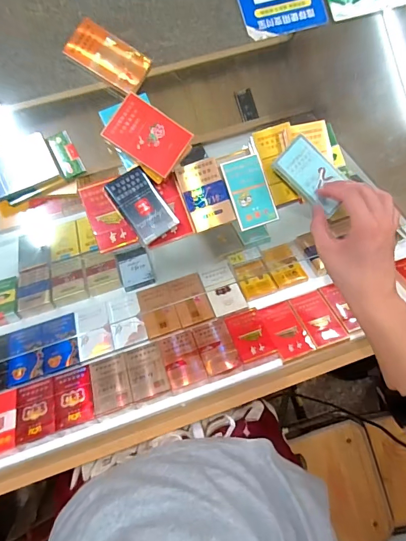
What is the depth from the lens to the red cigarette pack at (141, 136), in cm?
44.2
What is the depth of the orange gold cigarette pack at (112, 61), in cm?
46.3
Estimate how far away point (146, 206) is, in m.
0.437
